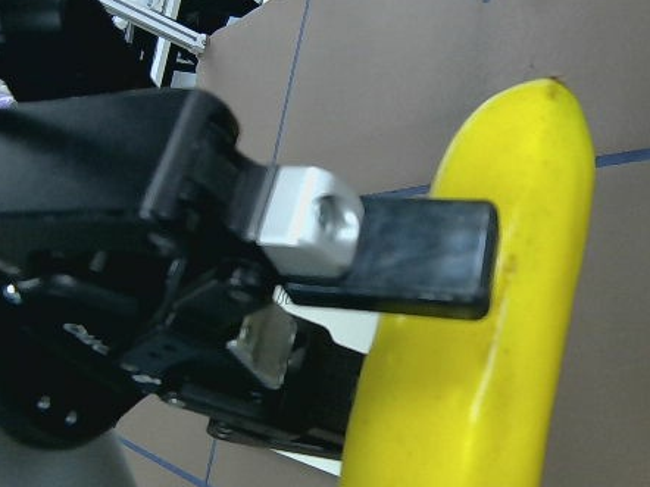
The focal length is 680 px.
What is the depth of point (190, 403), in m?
0.206
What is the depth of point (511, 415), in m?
0.135
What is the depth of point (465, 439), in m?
0.130
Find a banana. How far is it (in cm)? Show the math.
Pixel: (450, 418)
Opposite edges: (375, 342), (557, 370)
Size in pixels = √((557 - 375)² + (370 - 342)²) = 184 px
Real size ≈ 3.9 cm
Depth = focal length · real size / size in pixels = 680 · 3.9 / 184 = 14.4 cm
